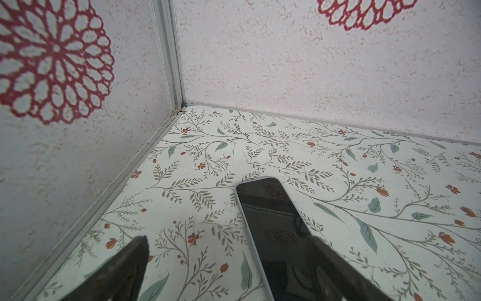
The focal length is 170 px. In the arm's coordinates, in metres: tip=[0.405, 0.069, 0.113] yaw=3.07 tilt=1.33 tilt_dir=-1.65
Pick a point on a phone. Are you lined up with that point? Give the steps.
Phone: at (278, 230)
Spot straight below the gripper: (228, 293)
Gap right in the image ≈ 0.059 m
Gap up in the image ≈ 0.052 m
Image right, in the arm's axes = (cos(yaw), sin(yaw)) = (cos(3.07), sin(3.07)) = (-0.997, 0.072)
Image up, in the arm's axes = (-sin(yaw), cos(yaw)) = (-0.072, -0.997)
Move = gap right × image right + gap up × image up = 0.059 × (-0.997, 0.072) + 0.052 × (-0.072, -0.997) = (-0.063, -0.048) m
Goal = tip + move = (0.405, 0.069) + (-0.063, -0.048) = (0.342, 0.021) m
Length of the move = √((-0.063)² + (-0.048)²) = 0.079 m
Lined up (within 0.02 m)? 0.079 ≥ 0.02, so no
